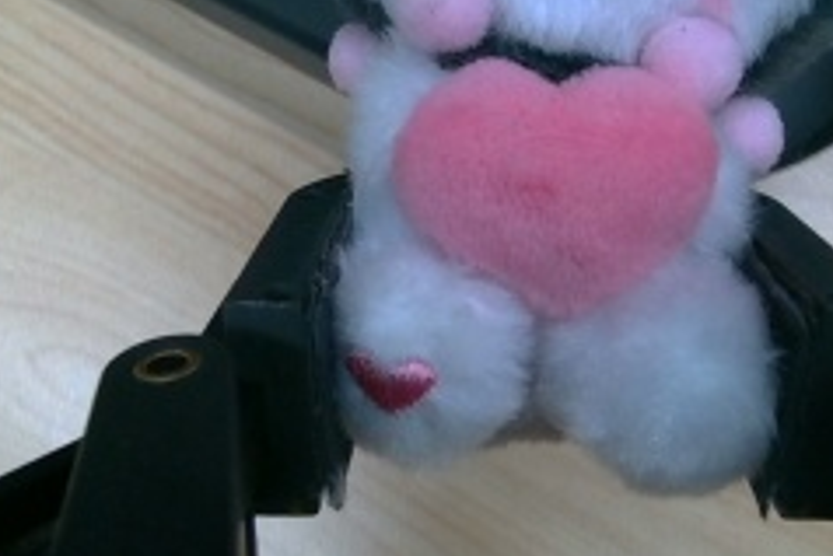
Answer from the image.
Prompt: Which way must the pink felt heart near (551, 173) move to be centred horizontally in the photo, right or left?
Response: Left

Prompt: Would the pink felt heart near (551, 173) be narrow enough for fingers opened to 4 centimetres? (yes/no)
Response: Yes

